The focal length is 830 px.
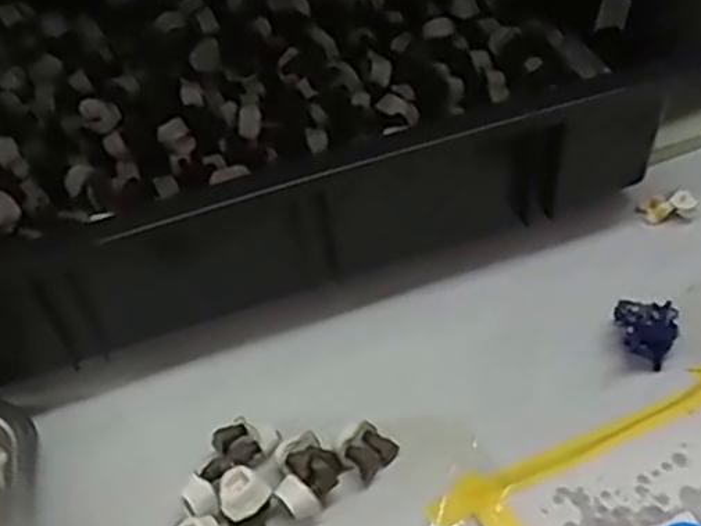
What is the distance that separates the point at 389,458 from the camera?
398mm

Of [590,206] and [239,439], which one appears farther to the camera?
[590,206]

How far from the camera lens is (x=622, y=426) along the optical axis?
1.311 ft

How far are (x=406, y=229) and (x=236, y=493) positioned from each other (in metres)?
0.187

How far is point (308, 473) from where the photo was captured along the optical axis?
373 mm

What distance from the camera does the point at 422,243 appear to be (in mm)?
488

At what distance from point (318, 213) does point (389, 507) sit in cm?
18.0

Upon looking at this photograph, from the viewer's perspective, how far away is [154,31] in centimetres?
55.6

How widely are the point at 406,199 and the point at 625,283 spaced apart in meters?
0.132

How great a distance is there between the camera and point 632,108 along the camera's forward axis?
0.474 meters

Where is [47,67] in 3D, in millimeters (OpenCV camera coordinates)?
(-192, -124, 541)

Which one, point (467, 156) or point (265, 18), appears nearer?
point (467, 156)

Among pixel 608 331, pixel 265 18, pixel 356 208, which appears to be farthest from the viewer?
pixel 265 18

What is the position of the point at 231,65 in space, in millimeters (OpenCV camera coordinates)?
(-76, -126, 542)

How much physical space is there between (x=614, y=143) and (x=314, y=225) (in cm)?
18.4

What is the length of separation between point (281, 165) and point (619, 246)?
0.201 m

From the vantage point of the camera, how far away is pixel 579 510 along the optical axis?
372 mm

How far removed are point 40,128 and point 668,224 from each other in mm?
380

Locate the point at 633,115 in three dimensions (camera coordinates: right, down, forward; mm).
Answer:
(163, -84, 476)

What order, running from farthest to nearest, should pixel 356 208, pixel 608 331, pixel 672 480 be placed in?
pixel 356 208
pixel 608 331
pixel 672 480

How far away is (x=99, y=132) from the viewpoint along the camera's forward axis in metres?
0.492

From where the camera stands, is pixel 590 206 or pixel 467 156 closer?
pixel 467 156

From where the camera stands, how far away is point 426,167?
47.3 cm
